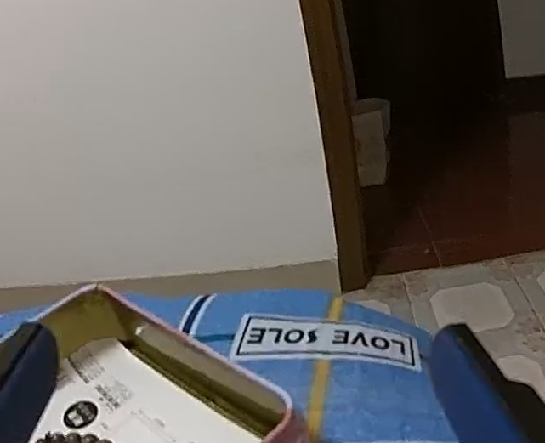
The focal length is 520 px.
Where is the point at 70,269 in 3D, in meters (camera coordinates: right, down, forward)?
(-0.580, 0.143, 1.428)

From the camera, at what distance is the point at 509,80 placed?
105.31 inches

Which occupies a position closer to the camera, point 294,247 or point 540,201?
point 294,247

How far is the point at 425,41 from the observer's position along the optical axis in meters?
2.607

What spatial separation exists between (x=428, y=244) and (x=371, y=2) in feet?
5.120

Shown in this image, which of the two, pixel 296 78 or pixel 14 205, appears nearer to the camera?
pixel 296 78

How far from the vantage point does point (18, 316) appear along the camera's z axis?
0.325m

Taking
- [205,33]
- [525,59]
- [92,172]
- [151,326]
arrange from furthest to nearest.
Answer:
[525,59] → [92,172] → [205,33] → [151,326]

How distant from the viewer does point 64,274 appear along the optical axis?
143.8cm

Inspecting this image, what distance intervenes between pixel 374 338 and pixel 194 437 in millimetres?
104

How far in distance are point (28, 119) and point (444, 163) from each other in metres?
1.595

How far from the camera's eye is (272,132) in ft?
4.045

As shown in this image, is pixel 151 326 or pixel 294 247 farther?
pixel 294 247

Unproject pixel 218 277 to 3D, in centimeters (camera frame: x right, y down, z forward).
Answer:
(-14.7, 15.3, 141.0)

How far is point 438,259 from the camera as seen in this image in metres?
1.459

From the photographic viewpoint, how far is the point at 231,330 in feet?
0.910

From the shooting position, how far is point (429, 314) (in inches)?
48.91

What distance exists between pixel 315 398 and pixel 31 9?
1.229 meters

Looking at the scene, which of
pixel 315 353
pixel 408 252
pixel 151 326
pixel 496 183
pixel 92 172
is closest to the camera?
pixel 151 326

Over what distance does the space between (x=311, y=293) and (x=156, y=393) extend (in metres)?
0.109

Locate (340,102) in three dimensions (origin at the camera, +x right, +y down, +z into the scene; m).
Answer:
(0.162, -0.278, 1.198)

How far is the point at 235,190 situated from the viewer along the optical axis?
1.301 metres

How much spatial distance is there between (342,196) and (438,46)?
5.716ft
